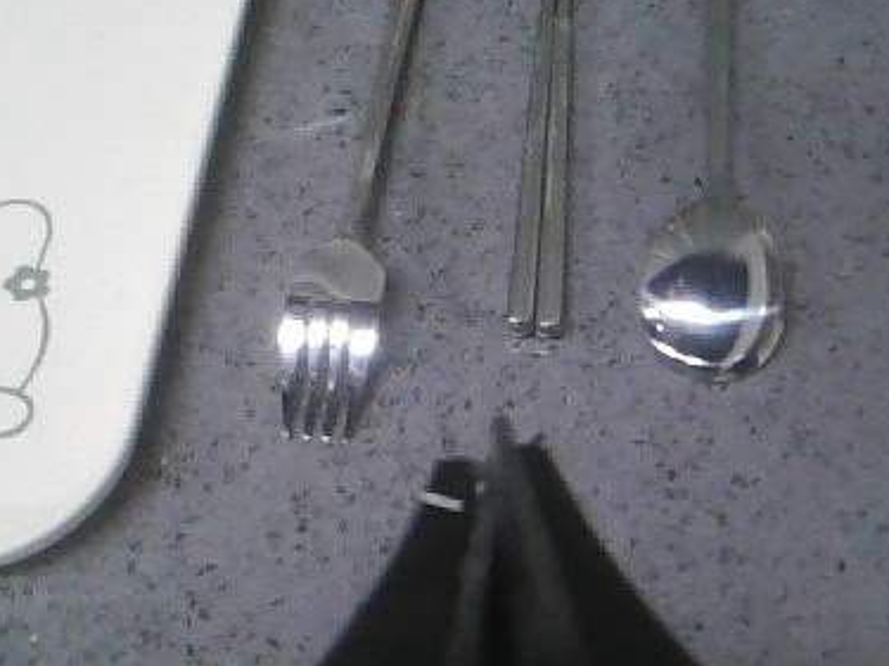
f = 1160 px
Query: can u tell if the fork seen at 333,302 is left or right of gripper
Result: Left
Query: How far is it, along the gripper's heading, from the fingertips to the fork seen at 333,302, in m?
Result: ~0.174m
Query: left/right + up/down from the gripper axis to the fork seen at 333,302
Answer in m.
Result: 0.041m left, 0.052m down
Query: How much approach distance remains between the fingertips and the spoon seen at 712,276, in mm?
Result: ~181mm
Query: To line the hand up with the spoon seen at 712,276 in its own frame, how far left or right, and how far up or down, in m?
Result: 0.057m right, 0.047m down
